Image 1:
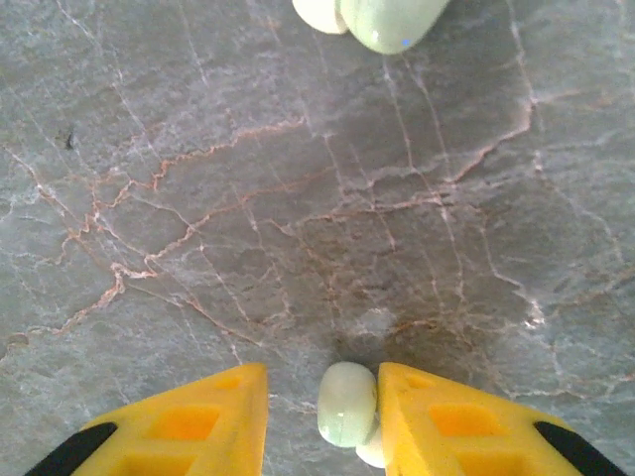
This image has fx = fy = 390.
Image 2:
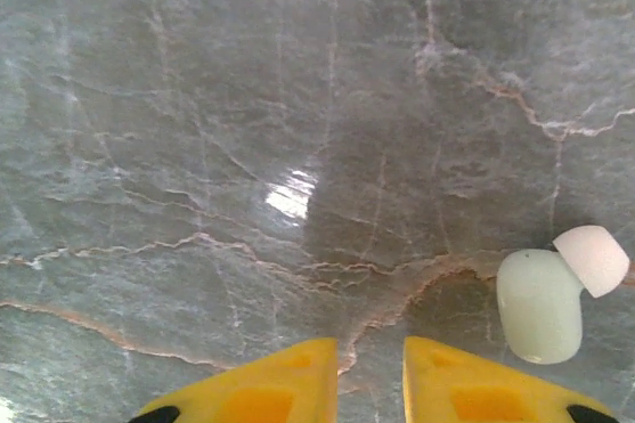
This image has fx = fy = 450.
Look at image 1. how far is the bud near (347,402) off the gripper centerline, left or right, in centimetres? 0.6 cm to the right
